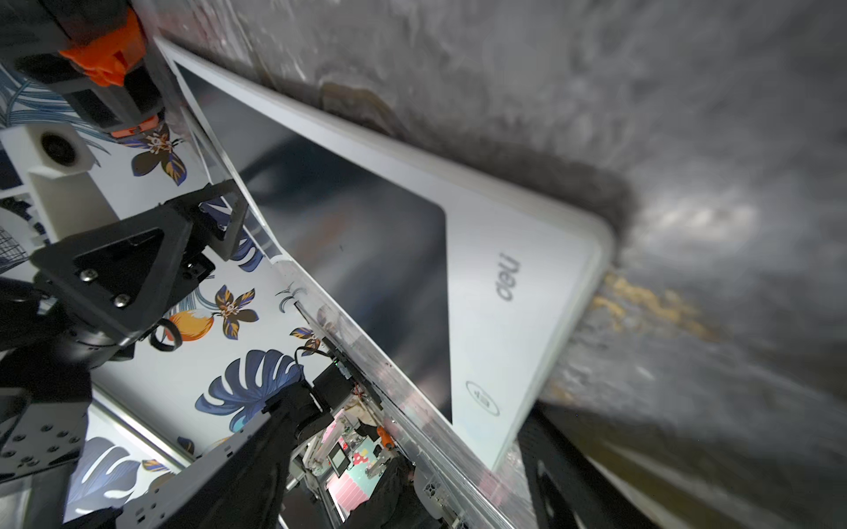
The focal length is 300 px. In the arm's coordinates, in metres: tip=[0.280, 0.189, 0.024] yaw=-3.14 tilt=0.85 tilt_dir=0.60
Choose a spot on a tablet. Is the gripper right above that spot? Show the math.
Tablet: at (463, 267)
Where the gripper would land: (460, 376)
Error right in the picture ≈ -0.008 m
Error up in the picture ≈ 0.052 m
Picture right, in the arm's axes = (cos(yaw), sin(yaw)) = (cos(-3.14), sin(-3.14)) = (-1.000, -0.002)
Picture up, in the arm's axes = (-sin(yaw), cos(yaw)) = (0.002, -1.000)
Move = error right × picture right + error up × picture up = -0.008 × (-1.000, -0.002) + 0.052 × (0.002, -1.000) = (0.008, -0.052) m
Goal = tip + move = (0.280, 0.189) + (0.008, -0.052) = (0.288, 0.137) m
Distance to move = √(0.008² + (-0.052)²) = 0.053 m
Lined up (within 0.02 m)? 0.053 ≥ 0.02, so no
